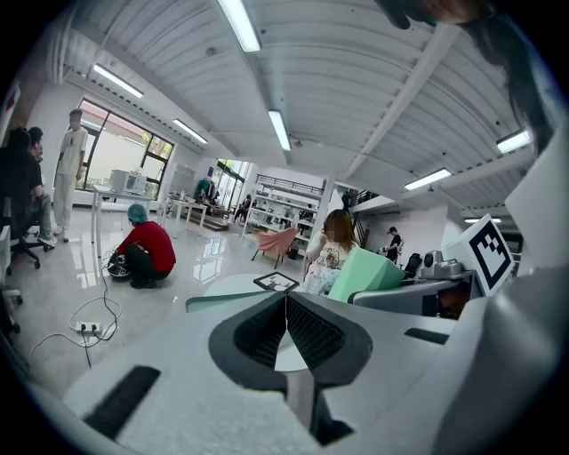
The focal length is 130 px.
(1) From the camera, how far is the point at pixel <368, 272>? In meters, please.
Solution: 0.11m
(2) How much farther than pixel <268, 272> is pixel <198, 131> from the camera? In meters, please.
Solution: 0.81m
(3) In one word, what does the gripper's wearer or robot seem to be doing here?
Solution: Unclear
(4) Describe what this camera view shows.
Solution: A fisheye view looks out over a bright indoor workspace with a white ceiling, long ceiling lights and a shiny floor. Several people are sitting, standing or crouching around the room, with tables and shelves in the background. Black gripper jaws and a pale surface fill the foreground, with a light green block-like object and a black-and-white square marker to the right.
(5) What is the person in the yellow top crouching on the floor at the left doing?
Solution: The crouching person's top is red, not yellow; they seem to be handling something dark on the floor.
